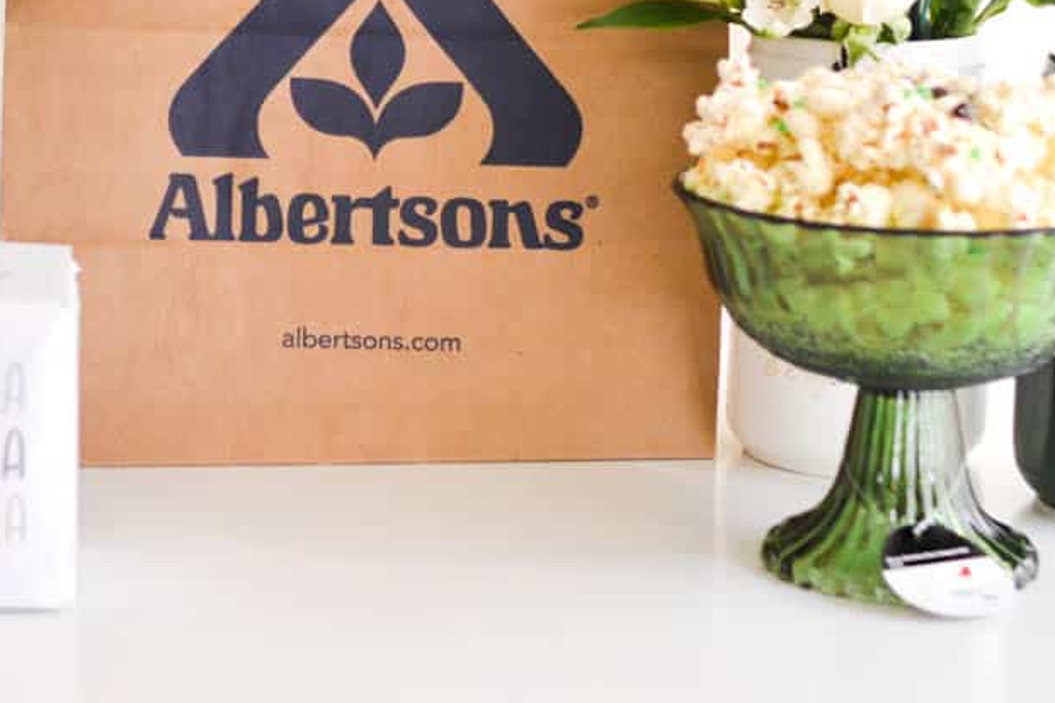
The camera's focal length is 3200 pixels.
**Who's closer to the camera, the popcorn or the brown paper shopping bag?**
the popcorn

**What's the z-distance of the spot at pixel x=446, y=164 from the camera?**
approximately 1.42 m

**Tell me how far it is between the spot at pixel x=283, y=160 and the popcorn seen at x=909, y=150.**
approximately 0.32 m

